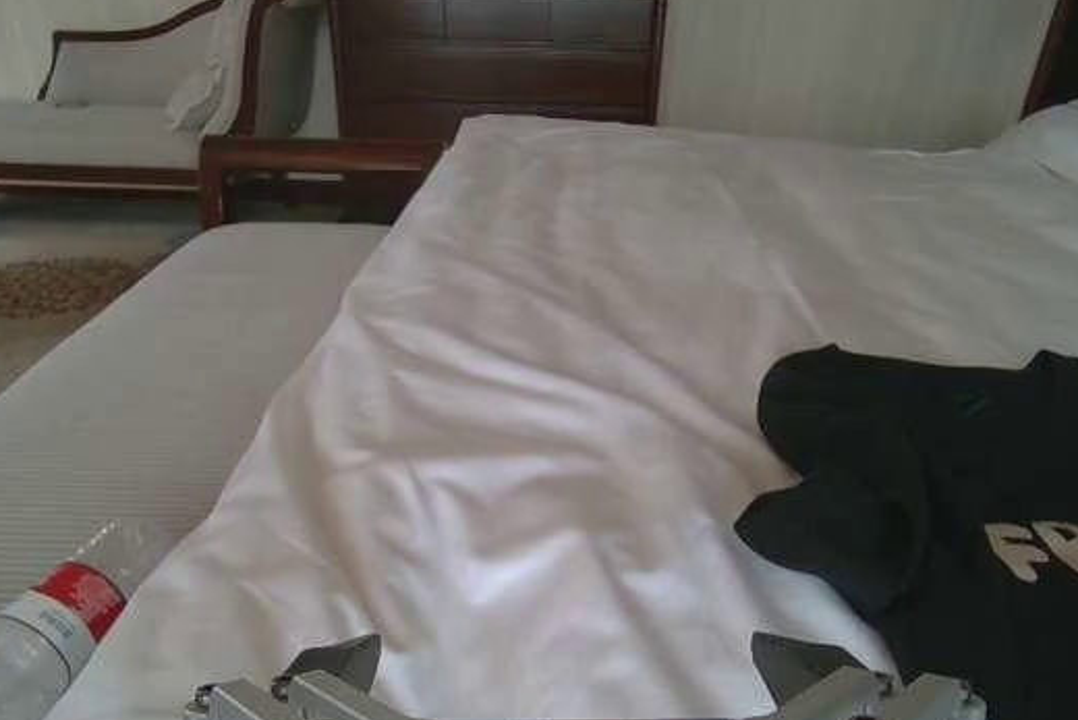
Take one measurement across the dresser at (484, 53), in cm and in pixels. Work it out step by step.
Real size ≈ 112.8 cm
Endpoints: (334, 53), (660, 53)
Size in pixels = 660 - 334 = 326 px
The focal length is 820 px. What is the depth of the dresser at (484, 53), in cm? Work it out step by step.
Depth = focal length * real size / size in pixels = 820 * 112.8 / 326 = 283.7 cm
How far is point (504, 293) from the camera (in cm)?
71.9
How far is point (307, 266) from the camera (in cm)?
132.9
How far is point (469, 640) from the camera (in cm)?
38.1
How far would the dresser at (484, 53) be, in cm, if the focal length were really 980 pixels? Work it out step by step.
Depth = focal length * real size / size in pixels = 980 * 112.8 / 326 = 339.1 cm
